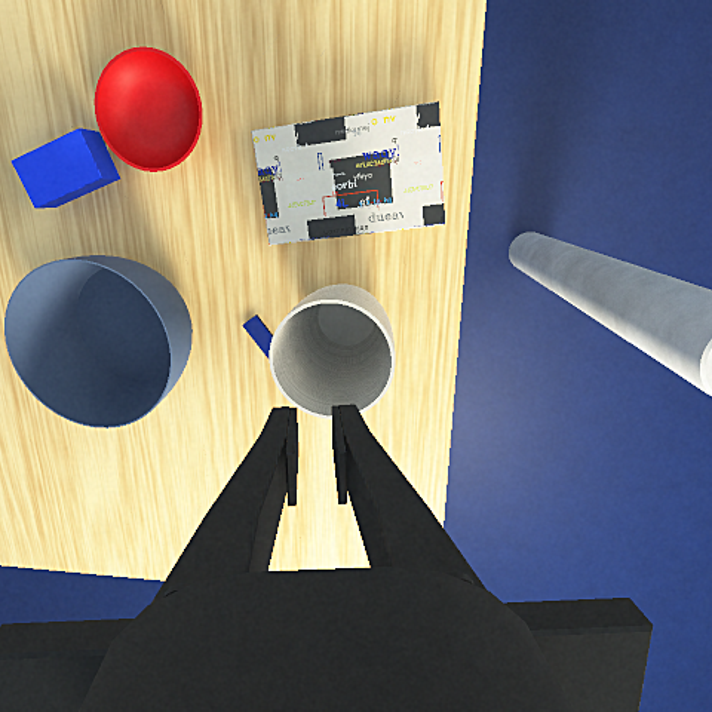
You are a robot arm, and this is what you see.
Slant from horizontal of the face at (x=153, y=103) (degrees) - 0 degrees
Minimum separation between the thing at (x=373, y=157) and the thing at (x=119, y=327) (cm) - 10.1 centimeters
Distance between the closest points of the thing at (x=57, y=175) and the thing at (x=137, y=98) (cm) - 1.3 centimeters
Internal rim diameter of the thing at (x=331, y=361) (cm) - 8.9 centimeters
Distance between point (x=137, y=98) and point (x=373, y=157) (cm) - 22.2 centimeters
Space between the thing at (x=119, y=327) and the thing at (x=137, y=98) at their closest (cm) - 8.1 centimeters
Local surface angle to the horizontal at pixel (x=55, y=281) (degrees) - 80 degrees
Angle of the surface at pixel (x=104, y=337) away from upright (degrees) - 90 degrees
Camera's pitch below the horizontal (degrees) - 71 degrees
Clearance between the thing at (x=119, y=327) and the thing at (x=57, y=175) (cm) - 5.8 centimeters
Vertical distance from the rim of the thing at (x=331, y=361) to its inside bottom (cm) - 13.0 centimeters
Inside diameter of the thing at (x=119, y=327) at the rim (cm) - 15.4 centimeters
